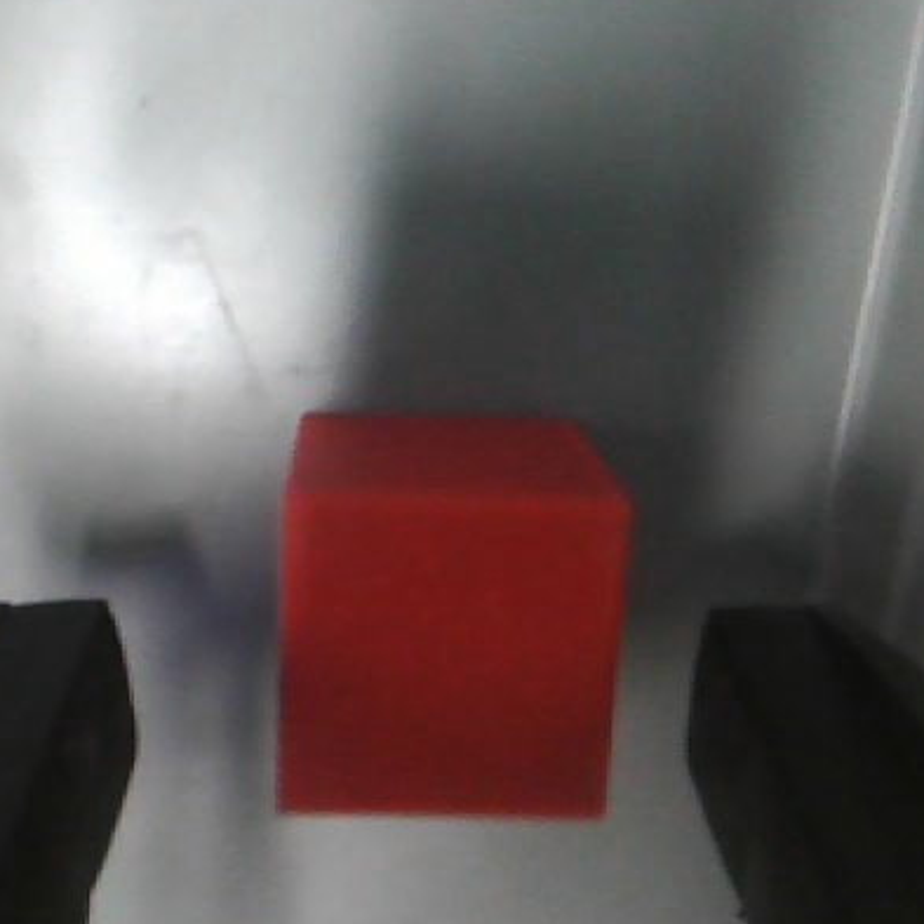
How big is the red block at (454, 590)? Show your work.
Real span ≈ 4.5 cm
Edges: (449, 811), (458, 416)
Apparent span = √((458 - 449)² + (811 - 416)²) = 395 px
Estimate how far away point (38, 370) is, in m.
0.146
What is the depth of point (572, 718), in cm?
11.9
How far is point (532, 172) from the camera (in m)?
0.140
